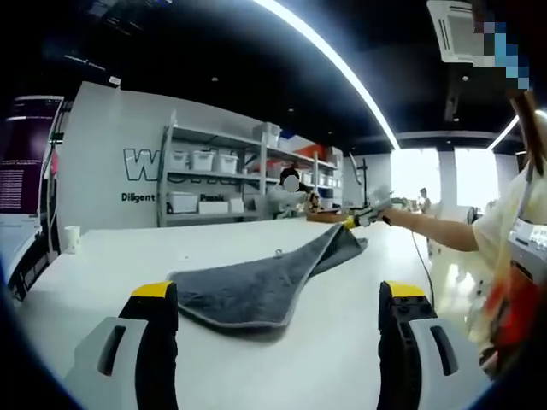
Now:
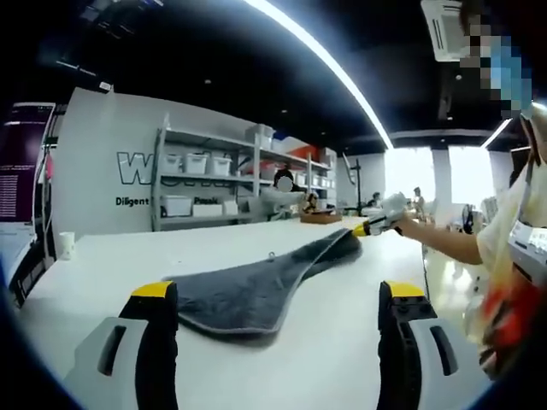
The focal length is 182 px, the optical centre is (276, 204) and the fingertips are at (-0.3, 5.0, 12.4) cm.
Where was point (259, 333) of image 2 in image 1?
[269, 327]
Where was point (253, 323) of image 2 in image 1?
[262, 318]
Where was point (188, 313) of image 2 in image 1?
[196, 307]
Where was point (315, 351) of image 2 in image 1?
[323, 346]
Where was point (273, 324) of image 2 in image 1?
[282, 319]
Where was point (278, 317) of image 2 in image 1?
[286, 312]
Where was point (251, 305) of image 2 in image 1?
[260, 300]
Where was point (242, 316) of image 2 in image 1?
[251, 311]
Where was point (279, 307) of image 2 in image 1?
[287, 302]
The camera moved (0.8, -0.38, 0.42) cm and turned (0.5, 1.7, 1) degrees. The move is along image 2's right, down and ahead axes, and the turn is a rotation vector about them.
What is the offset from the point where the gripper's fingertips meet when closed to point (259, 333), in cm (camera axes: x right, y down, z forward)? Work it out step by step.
Match in image 1: (269, 327)
Lens distortion: too large to triangulate
Estimated depth ≈ 21.1 cm
Right of the camera ≈ -2.4 cm
Down from the camera ≈ 18.6 cm
Offset = (right, down, depth) − fingertips = (-2.4, 18.6, 21.1) − (-0.3, 5.0, 12.4) = (-2.1, 13.6, 8.7) cm
Between the fingers? no
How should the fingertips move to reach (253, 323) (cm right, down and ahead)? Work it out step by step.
Match in image 1: (262, 318)
Lens distortion: too large to triangulate
Estimated depth ≈ 22.5 cm
Right of the camera ≈ -3.5 cm
Down from the camera ≈ 17.6 cm
Offset = (right, down, depth) − fingertips = (-3.5, 17.6, 22.5) − (-0.3, 5.0, 12.4) = (-3.2, 12.6, 10.1) cm
Between the fingers? no
